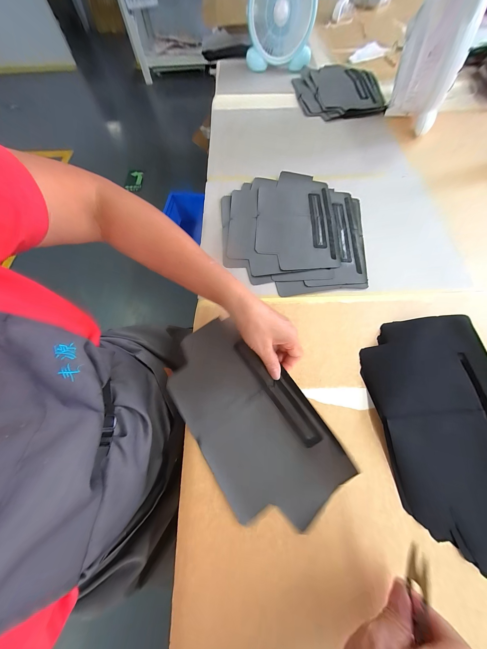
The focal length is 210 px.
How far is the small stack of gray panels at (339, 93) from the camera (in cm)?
68.4
